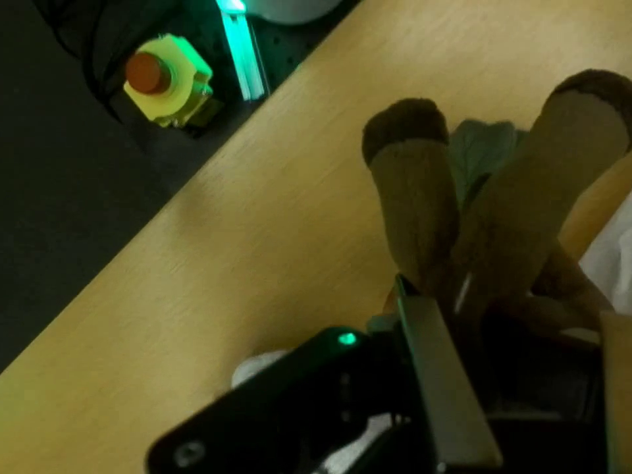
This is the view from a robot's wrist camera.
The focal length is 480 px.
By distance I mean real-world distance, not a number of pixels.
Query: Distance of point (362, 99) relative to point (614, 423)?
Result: Straight line: 0.321 metres.
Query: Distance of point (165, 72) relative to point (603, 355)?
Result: Straight line: 0.494 metres.
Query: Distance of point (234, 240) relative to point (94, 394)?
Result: Straight line: 0.209 metres.
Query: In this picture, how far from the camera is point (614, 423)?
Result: I'd estimate 0.076 metres.
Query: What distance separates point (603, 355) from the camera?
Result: Roughly 0.098 metres from the viewpoint.
